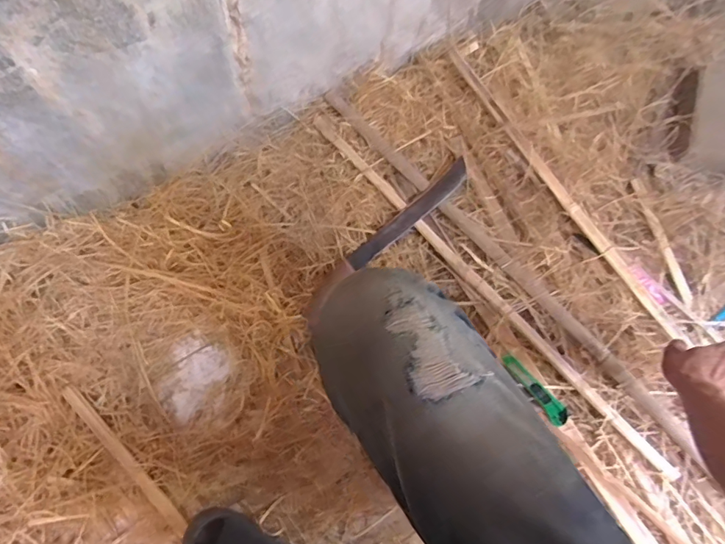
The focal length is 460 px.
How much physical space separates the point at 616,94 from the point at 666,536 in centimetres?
80.4

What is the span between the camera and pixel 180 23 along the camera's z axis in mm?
620

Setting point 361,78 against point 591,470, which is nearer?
point 591,470

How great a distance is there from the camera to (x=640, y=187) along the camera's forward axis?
3.136ft

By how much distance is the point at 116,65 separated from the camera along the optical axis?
2.007 feet

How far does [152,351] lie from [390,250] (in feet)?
1.527

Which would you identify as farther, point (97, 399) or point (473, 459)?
point (97, 399)

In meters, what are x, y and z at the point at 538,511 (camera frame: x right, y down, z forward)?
(0.131, 0.181, 0.351)

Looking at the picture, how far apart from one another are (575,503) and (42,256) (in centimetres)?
83.6

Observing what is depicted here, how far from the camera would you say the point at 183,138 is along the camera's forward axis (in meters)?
0.790

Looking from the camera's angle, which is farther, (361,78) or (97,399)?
(361,78)

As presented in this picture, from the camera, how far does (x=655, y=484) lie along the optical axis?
774mm

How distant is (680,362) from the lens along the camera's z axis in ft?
2.295

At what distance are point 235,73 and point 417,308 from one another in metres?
0.583

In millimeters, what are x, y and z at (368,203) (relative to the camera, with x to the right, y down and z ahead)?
(5, -123, 861)

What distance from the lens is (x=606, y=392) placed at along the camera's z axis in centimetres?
80.5

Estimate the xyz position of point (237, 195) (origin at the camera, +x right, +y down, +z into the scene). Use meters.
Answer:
(-0.231, -0.138, 0.838)

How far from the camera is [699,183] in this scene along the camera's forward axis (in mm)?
984

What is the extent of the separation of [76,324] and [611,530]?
0.809 meters

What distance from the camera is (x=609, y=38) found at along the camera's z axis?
1041 mm

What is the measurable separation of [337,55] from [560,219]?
0.496 metres

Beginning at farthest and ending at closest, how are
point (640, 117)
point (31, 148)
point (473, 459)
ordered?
1. point (640, 117)
2. point (31, 148)
3. point (473, 459)

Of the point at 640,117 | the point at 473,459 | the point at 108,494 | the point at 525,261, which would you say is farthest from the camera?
the point at 640,117
